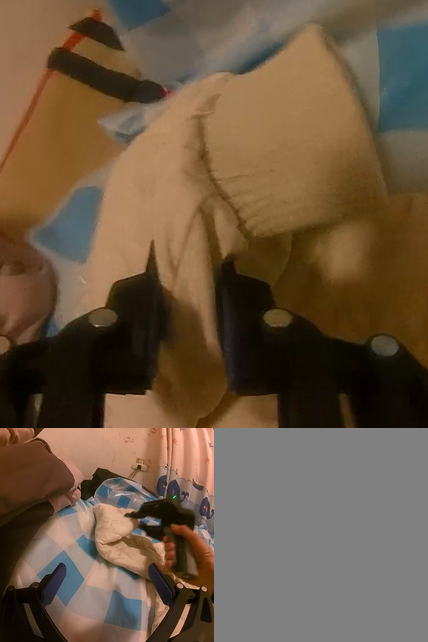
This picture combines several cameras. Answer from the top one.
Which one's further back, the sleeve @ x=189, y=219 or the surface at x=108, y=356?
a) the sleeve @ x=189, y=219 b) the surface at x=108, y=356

a

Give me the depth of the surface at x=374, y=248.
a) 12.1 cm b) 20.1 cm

a

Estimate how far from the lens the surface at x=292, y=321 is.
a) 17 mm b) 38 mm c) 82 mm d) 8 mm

c

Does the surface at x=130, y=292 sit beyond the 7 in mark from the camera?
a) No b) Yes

a

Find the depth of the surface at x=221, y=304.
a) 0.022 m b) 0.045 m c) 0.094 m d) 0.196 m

c

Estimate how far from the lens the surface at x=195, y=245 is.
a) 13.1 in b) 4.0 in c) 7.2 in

b

